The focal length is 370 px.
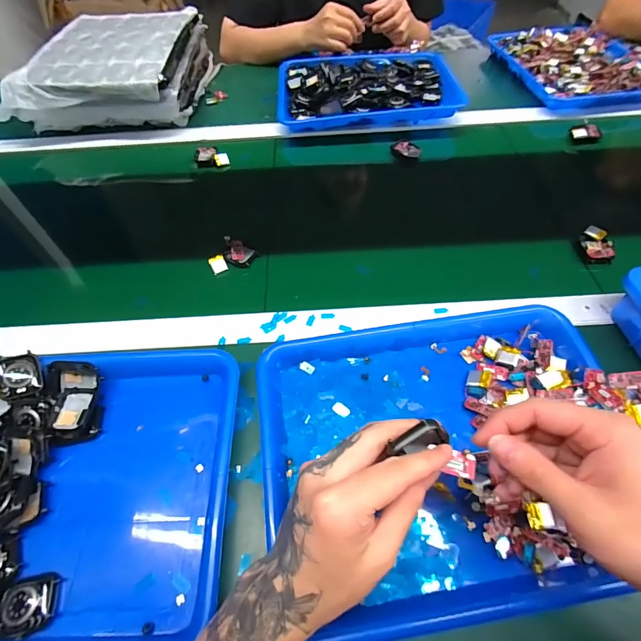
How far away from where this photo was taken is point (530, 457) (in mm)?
219

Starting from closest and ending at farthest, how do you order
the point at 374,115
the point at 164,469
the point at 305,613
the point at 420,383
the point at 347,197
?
the point at 305,613 < the point at 164,469 < the point at 420,383 < the point at 374,115 < the point at 347,197

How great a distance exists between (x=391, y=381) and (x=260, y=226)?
0.728 m

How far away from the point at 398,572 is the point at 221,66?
97.2cm

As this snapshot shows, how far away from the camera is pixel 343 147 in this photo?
65.6cm

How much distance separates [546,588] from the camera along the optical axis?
0.929ft

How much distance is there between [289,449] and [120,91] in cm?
64.2

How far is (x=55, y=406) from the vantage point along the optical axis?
360 millimetres

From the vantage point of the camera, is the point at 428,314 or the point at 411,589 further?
the point at 428,314

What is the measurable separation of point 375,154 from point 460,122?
17.3cm

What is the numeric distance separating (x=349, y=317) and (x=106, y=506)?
0.302m

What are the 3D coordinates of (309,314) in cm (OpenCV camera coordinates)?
(-1.4, -0.8, 44.1)

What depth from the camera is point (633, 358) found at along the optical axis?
396 millimetres

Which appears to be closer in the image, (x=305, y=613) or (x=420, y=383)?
(x=305, y=613)

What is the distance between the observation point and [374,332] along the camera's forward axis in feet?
1.289

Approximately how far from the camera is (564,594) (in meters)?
0.279

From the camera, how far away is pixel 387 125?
0.650 metres

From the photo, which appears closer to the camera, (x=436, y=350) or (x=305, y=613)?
(x=305, y=613)

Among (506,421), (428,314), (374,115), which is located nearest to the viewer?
(506,421)

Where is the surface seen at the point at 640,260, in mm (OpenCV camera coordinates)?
(1032, -195, 1191)

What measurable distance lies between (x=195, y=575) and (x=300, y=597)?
0.446 ft

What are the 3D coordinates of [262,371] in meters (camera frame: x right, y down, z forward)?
(-0.058, 0.051, 0.370)

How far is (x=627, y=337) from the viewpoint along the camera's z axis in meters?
0.397
